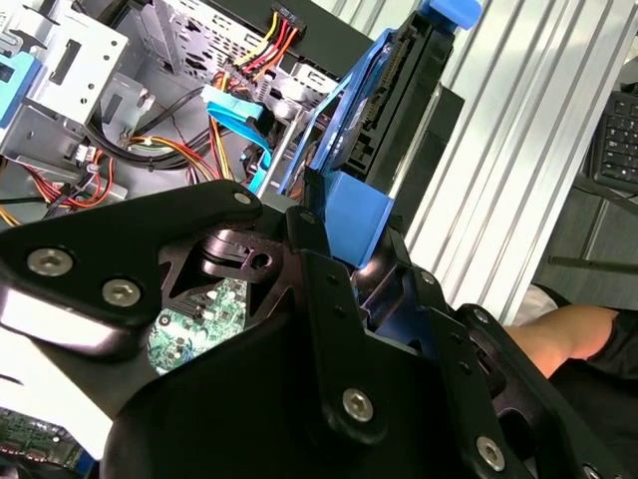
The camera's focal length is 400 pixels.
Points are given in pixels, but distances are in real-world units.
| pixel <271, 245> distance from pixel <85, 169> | 12 inches |
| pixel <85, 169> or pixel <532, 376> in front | pixel <532, 376> |
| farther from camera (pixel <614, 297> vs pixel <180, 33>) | pixel <614, 297> |
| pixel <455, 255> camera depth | 19 inches |
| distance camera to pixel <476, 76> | 19 inches |
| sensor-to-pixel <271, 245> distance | 5 inches |
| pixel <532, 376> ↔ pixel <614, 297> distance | 64 inches |
